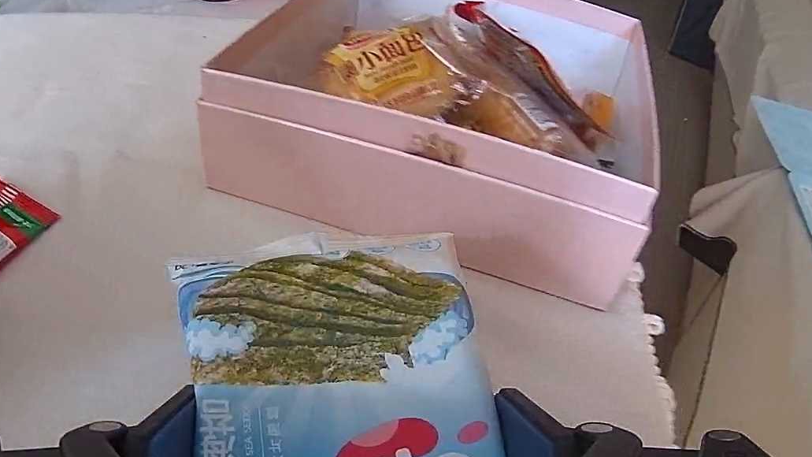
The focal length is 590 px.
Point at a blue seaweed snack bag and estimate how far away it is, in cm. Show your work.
Position in the image: (347, 425)
Edges: (196, 421), (492, 397)
Span in the image = sqrt((492 - 196)^2 + (421 - 397)^2) = 297 px
True span ≈ 6.5 cm
Depth = focal length * true span / span in the image = 590 * 6.5 / 297 = 12.9 cm
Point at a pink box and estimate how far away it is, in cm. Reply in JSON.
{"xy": [548, 223], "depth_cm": 22.0}
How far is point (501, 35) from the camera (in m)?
0.263
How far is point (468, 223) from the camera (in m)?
0.235
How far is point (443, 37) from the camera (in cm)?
27.1
